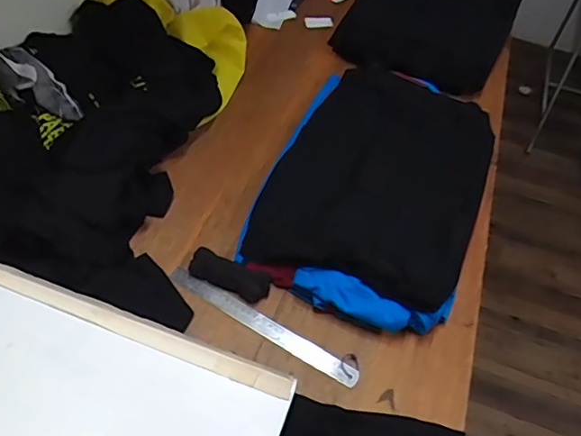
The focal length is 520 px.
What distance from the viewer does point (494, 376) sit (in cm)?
158.3

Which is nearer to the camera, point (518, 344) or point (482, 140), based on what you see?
point (482, 140)

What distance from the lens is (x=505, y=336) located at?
5.584ft

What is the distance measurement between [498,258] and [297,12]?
3.733ft

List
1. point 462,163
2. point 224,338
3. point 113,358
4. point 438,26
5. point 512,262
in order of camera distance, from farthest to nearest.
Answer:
point 512,262
point 438,26
point 462,163
point 224,338
point 113,358

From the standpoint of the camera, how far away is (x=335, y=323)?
791 millimetres

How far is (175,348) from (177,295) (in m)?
0.223

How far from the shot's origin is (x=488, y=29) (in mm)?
1094

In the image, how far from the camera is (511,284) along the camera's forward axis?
1.825m

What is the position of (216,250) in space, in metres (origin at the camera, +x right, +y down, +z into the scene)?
(-0.122, 0.054, 0.868)

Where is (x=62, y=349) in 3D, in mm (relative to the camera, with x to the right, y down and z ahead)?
(-244, 141, 563)

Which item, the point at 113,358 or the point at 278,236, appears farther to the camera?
the point at 278,236

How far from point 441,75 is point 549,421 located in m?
1.056

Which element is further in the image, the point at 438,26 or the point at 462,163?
the point at 438,26

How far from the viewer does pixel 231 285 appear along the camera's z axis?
2.673ft

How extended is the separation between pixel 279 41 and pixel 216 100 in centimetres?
26.9

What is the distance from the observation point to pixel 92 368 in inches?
21.84

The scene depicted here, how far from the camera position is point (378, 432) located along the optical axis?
2.195 feet

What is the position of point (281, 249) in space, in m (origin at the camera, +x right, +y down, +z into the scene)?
(-0.014, 0.049, 0.810)

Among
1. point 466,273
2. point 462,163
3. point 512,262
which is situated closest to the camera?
point 466,273

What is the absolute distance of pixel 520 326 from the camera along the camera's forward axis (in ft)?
5.699

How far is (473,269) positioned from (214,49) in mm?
666

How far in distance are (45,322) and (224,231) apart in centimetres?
36.2
